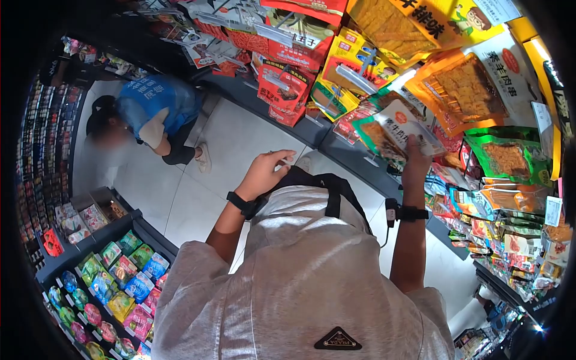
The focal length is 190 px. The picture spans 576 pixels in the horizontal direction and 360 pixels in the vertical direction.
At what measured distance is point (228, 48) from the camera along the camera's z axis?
62.2 cm

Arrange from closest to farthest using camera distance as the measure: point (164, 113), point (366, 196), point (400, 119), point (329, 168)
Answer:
point (400, 119)
point (164, 113)
point (329, 168)
point (366, 196)

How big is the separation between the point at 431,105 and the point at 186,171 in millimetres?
1628

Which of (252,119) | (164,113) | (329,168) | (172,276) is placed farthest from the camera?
(329,168)

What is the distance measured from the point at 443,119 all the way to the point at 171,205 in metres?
1.913

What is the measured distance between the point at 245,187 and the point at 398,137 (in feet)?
1.198

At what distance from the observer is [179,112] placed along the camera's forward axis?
33.20 inches

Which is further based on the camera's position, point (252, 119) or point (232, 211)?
point (252, 119)

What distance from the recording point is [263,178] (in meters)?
0.400

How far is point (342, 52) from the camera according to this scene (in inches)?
13.59

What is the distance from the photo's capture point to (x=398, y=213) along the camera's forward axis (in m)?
0.392

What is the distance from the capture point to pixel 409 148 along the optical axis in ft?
1.244

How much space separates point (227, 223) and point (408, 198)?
41.6 centimetres

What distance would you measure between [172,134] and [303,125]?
820 mm

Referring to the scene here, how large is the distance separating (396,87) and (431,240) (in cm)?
196.8

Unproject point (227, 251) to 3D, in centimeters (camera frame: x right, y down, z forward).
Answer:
(-15.1, 15.0, 36.1)

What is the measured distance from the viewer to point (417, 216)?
0.354 metres

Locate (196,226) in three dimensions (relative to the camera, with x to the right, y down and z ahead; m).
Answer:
(-0.895, 0.390, 1.435)

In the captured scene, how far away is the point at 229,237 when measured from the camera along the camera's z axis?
0.369m

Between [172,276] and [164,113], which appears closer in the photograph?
[172,276]

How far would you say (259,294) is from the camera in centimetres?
18.8

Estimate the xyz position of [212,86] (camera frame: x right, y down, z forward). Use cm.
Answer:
(-67.3, -76.8, 121.0)

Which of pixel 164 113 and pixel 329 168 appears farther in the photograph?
pixel 329 168
